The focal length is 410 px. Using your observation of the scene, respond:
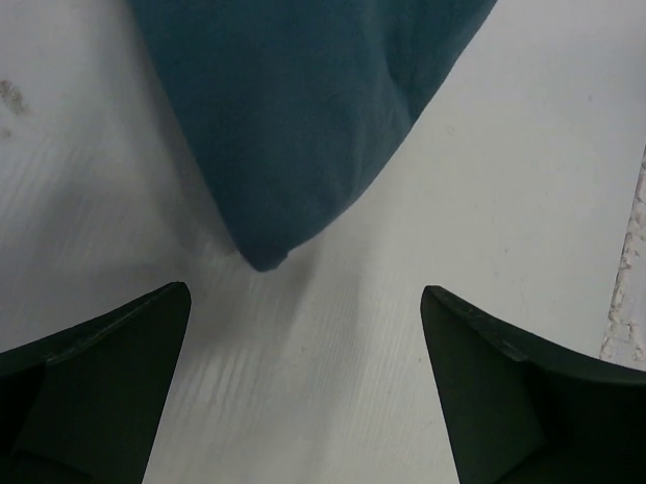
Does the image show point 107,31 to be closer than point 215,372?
Yes

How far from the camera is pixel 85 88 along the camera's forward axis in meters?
0.137

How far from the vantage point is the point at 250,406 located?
0.173 m

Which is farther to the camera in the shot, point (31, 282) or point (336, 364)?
point (336, 364)

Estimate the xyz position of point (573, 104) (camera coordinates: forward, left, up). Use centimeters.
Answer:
(28.6, -17.6, 9.7)

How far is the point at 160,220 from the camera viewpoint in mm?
151

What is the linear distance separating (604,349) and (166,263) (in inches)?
13.53

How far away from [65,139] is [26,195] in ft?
0.072

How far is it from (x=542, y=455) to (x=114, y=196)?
0.144m

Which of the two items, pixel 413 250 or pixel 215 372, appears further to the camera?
pixel 413 250

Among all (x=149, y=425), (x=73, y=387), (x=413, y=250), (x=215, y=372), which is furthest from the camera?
(x=413, y=250)

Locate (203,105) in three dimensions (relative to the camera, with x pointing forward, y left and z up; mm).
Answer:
(132, 39, 45)

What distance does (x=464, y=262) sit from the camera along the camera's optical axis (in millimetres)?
236

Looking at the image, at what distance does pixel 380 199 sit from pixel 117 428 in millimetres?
148

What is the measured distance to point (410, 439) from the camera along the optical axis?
22.2 cm

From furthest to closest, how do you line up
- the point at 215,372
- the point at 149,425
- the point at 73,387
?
the point at 215,372 > the point at 149,425 > the point at 73,387

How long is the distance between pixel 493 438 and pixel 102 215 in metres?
0.137

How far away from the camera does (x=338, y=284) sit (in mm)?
193

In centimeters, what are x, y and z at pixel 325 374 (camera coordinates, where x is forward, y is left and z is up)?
(19.2, -0.1, -6.3)

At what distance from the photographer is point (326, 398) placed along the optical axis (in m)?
0.193

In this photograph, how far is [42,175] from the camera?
13.2cm

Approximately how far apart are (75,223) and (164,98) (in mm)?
55

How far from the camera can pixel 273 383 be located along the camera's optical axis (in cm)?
17.8
